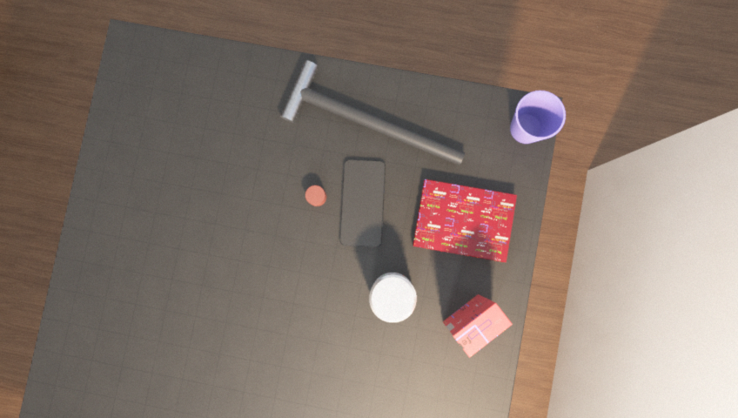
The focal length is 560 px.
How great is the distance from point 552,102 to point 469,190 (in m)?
0.197

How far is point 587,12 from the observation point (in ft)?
5.405

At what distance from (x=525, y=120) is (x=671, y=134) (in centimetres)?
86.5

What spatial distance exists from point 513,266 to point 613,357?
0.423m

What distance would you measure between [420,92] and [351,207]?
243 millimetres

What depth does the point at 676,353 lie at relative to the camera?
3.150ft

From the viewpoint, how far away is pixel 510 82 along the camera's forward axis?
1.640 meters

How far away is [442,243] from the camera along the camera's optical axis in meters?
0.956

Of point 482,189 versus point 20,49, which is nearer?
point 482,189

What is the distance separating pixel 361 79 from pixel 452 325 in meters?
0.462

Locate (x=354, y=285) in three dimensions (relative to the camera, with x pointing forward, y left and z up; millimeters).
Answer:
(981, 25, -134)

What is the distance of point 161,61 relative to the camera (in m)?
1.027

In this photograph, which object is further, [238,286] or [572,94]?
[572,94]

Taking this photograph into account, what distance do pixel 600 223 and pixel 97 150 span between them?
1177 mm

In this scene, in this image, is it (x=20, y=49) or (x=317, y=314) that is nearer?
(x=317, y=314)

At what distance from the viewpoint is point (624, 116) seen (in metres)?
1.619

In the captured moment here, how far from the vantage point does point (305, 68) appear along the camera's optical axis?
0.989 meters

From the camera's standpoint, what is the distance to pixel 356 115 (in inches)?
38.54

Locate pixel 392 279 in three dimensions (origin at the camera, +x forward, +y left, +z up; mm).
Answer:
(870, -37, -111)

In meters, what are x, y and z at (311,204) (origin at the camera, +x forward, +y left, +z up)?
(0.968, 0.099, 0.008)

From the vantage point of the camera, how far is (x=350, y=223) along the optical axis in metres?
0.982
